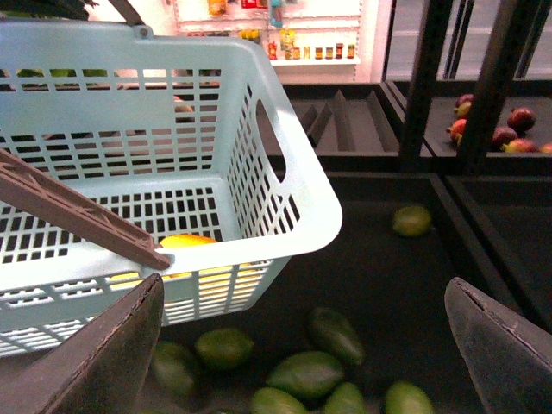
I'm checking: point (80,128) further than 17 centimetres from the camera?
Yes.
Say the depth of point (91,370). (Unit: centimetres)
6.6
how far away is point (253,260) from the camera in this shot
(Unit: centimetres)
20.0
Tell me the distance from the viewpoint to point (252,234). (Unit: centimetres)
38.7
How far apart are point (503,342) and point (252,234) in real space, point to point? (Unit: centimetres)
32.0
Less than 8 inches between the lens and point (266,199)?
No.
